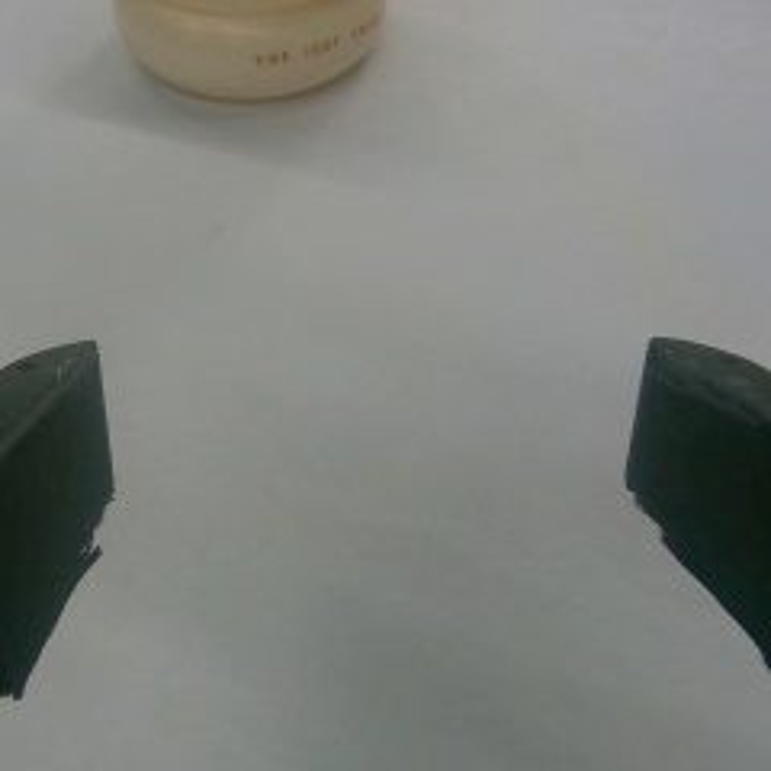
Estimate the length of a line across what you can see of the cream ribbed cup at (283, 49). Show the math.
Real span ~ 8.5 cm
Endpoints: (133, 49), (367, 49)
Span in pixels = 367 - 133 = 234 px
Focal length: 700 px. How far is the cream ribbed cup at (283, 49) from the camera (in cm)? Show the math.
Distance from the camera = focal length * real span / span in pixels = 700 * 8.5 / 234 = 25.4 cm
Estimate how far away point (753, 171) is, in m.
0.235
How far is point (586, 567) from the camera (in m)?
0.160
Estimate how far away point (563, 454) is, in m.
0.176
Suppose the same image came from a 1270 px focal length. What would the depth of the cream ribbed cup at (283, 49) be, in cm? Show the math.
Distance from the camera = focal length * real span / span in pixels = 1270 * 8.5 / 234 = 46.1 cm
